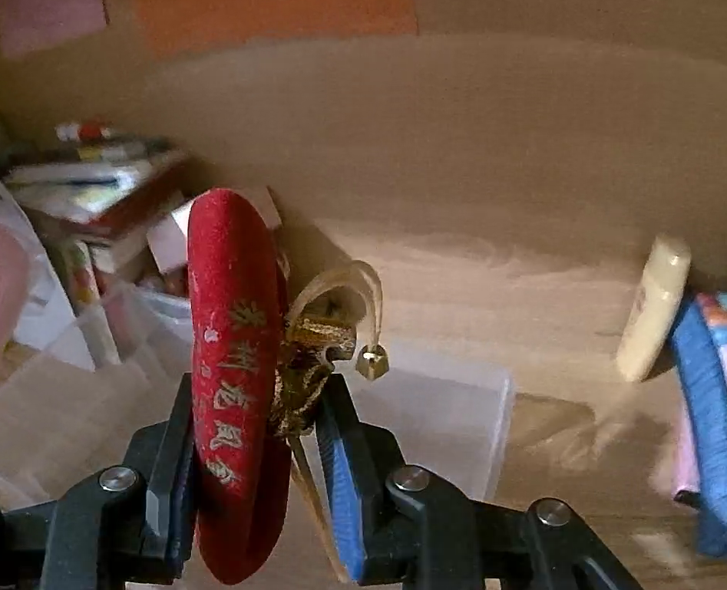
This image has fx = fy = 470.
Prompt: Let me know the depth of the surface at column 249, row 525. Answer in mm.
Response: Maybe 88 millimeters.

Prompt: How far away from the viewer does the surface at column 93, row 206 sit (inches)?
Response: Looks like 10.3 inches.

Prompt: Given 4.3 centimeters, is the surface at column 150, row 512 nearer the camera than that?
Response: nope

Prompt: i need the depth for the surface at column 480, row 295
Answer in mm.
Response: About 354 millimeters from the camera.

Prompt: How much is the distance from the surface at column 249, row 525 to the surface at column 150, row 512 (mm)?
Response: I'd say 25 millimeters.

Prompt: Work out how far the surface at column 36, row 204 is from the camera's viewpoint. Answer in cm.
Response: Roughly 26.3 centimeters from the viewpoint.

